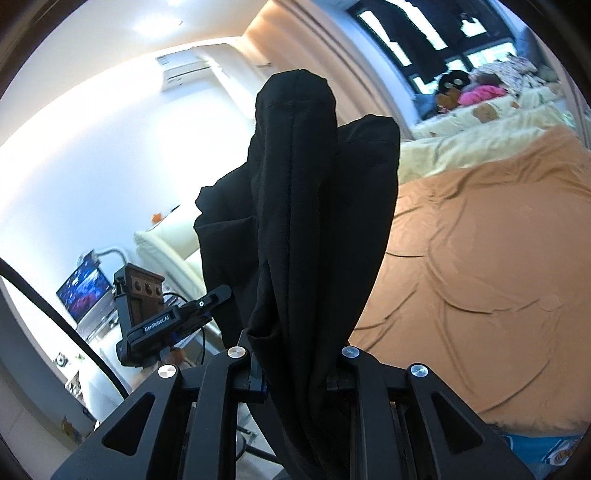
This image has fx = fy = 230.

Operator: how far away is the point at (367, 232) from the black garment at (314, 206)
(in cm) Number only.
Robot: 2.4
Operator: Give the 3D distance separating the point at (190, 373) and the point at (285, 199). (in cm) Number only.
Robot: 7.3
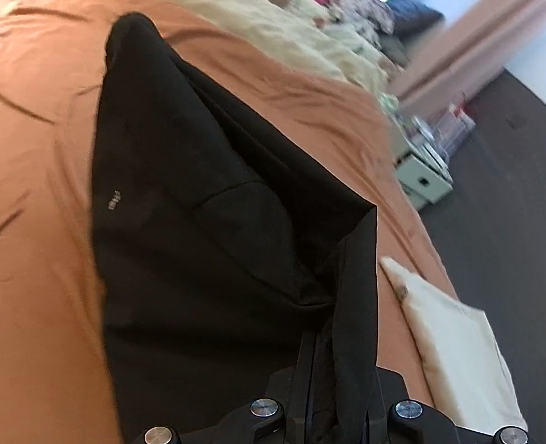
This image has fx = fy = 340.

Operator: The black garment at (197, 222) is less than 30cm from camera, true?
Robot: Yep
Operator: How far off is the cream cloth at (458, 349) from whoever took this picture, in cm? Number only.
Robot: 54.3
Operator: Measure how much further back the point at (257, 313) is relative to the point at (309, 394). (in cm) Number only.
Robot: 5.3
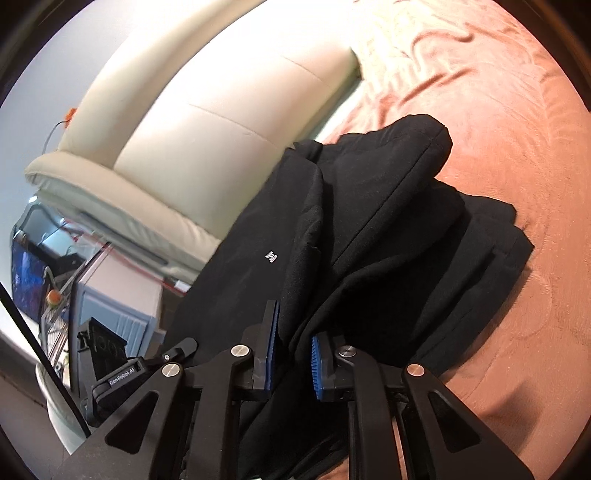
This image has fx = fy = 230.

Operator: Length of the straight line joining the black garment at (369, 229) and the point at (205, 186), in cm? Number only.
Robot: 58.5
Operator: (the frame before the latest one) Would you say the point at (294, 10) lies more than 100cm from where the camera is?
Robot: Yep
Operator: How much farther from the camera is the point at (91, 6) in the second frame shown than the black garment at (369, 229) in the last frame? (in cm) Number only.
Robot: 47.5
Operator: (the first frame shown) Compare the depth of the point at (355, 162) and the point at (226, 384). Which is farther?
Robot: point at (355, 162)
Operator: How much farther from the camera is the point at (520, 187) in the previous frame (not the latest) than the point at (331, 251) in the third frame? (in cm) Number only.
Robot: 124.7
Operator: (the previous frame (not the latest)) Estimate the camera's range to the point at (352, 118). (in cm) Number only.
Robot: 90.2
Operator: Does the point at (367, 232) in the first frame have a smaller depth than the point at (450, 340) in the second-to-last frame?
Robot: Yep
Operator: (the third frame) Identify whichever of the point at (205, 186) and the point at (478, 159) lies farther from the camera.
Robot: point at (205, 186)
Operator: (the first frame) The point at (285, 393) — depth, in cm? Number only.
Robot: 7.6
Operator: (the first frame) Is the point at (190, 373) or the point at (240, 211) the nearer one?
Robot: point at (190, 373)
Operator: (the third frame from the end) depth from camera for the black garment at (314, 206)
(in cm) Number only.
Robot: 7.9
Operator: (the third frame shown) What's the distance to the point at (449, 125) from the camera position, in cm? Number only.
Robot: 21.0
